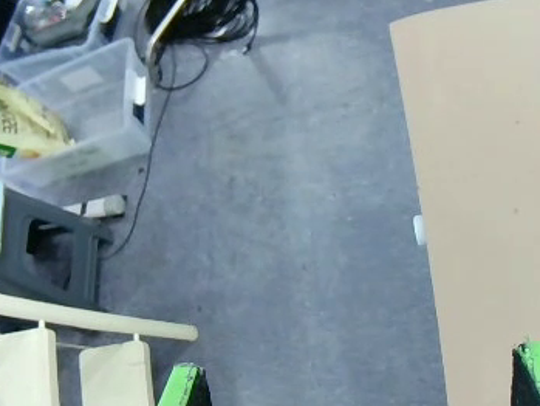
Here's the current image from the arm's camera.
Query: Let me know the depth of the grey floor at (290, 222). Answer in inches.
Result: Around 59.3 inches.
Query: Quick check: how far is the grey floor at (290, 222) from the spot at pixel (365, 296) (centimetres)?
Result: Around 29.4 centimetres.
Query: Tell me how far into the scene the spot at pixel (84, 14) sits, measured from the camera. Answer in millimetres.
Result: Around 1945 millimetres.
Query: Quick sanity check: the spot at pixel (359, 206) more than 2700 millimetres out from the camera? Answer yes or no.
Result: No.
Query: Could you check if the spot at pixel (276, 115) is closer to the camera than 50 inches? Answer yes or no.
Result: No.
